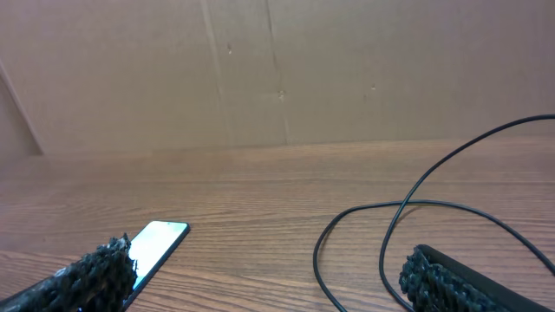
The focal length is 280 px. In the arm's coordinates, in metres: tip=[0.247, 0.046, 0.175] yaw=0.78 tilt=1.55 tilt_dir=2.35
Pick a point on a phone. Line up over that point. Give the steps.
Phone: at (154, 243)
Going straight down, the gripper lands: below the picture
Offset right in the picture ~ -0.201 m
Offset up in the picture ~ 0.231 m
Picture right, in the arm's axes = (cos(yaw), sin(yaw)) = (cos(0.78), sin(0.78)) = (0.711, 0.703)
Picture up, in the arm's axes = (-sin(yaw), cos(yaw)) = (-0.703, 0.711)
Move = offset right * picture right + offset up * picture up = -0.201 * (0.711, 0.703) + 0.231 * (-0.703, 0.711) = (-0.305, 0.023) m
New position = tip + move = (0.247, 0.046) + (-0.305, 0.023) = (-0.058, 0.069) m
Distance to move = sqrt((-0.305)**2 + 0.023**2) = 0.306 m
Already lined up (within 0.02 m)? 0.306 >= 0.02, so no
